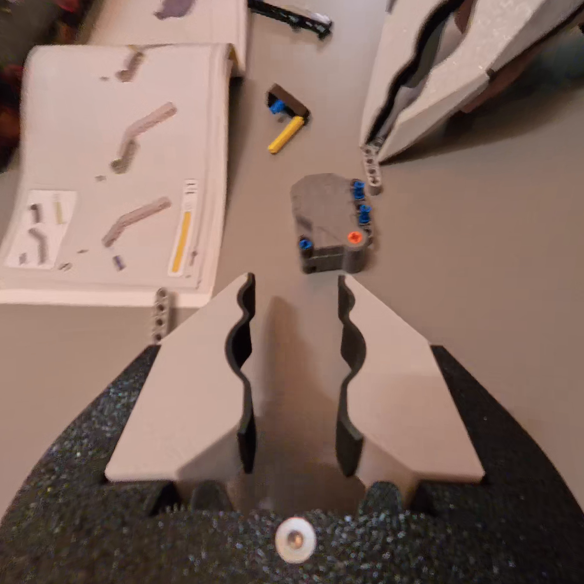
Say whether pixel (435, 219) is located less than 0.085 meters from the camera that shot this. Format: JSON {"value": false}
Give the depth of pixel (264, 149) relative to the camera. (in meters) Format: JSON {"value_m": 0.224}
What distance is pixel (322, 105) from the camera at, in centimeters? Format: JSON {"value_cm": 23.7}
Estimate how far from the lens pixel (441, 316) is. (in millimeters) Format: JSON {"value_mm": 165}
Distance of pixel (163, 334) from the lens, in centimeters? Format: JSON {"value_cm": 16.5}
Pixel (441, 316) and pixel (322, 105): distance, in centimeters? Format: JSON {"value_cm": 16.7}
